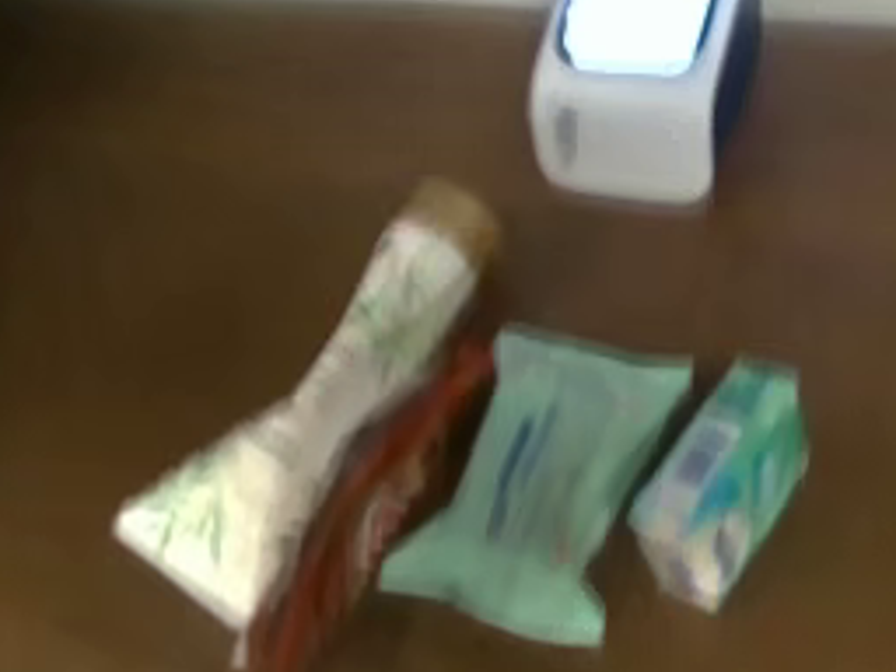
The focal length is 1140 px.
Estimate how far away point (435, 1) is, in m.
0.710
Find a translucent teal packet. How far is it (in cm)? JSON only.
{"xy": [498, 558], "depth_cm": 40.7}
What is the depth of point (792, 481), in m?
0.432
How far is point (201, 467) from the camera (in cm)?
47.2
